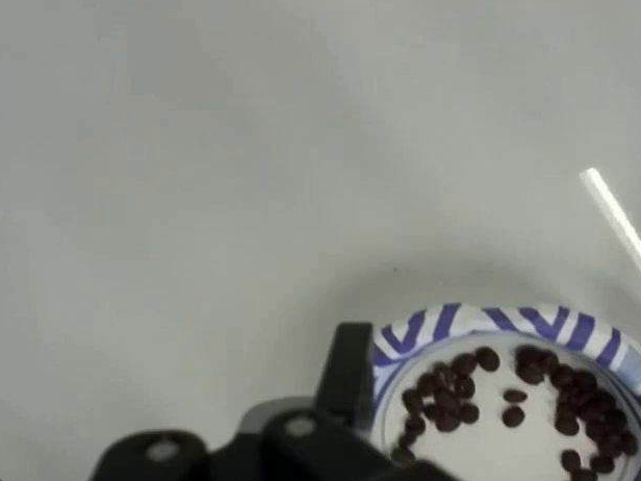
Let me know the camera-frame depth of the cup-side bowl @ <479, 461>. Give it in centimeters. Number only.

30.6

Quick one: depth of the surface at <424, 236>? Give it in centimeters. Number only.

28.5

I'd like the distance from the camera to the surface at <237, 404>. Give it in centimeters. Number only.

33.2

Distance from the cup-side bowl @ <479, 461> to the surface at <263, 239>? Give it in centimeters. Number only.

12.6

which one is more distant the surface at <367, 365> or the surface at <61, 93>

surface at <61, 93>

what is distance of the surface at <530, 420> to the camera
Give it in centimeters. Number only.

29.5

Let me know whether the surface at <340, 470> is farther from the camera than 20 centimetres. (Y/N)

N

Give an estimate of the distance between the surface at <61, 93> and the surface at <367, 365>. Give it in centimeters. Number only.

21.0

